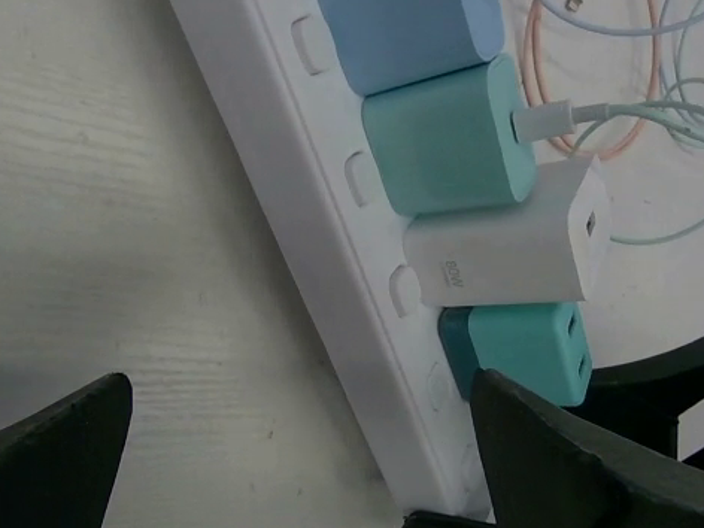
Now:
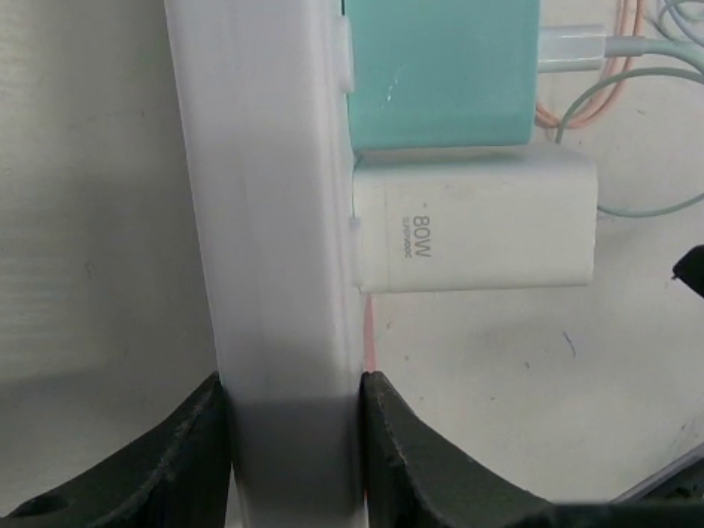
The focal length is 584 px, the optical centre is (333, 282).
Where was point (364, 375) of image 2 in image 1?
on the gripper
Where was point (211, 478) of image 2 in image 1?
on the gripper
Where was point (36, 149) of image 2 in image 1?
[177, 206]
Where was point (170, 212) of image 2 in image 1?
[263, 259]
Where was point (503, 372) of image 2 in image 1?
hidden
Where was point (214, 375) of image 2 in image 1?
on the gripper
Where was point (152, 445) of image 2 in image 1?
on the gripper
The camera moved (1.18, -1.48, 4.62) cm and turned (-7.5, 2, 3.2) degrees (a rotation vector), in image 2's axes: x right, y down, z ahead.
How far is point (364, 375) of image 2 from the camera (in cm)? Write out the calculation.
In image 1: it moves with the camera, so can't triangulate
Depth by eye ≈ 13.6 cm
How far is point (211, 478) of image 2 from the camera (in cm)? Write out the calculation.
In image 1: it moves with the camera, so can't triangulate
Depth by eye ≈ 10.8 cm
